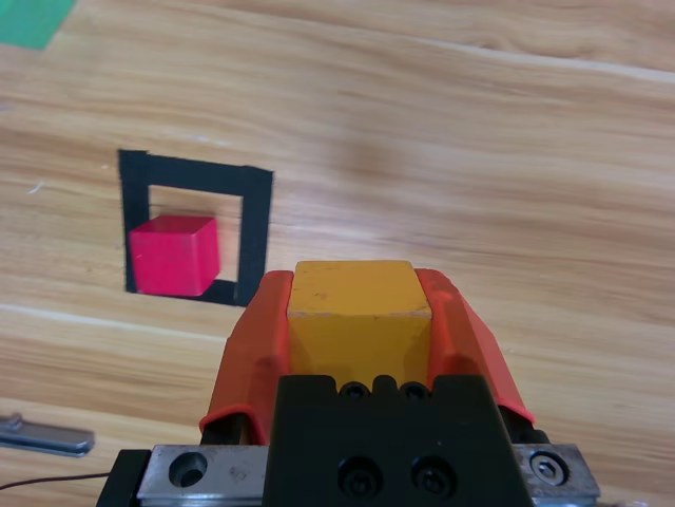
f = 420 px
Input: If the red cube located at (174, 248) tows the rectangular block located at (360, 314) behind it, which way is the pair heading in the image, right or left?
Output: Left
Input: In a horizontally flipped copy of this image, which side of the red cube located at (174, 248) would the rectangular block located at (360, 314) be on, right or left?
Output: Left
Input: Someone ordered these by distance from the lens, farthest first: the red cube located at (174, 248), then the rectangular block located at (360, 314). Is that wrong or correct?
Output: Correct
Input: To make 'the rectangular block located at (360, 314) is ___ the camera than the red cube located at (174, 248)' true, which would you put in the blank, farther from or closer to?
Output: Closer to
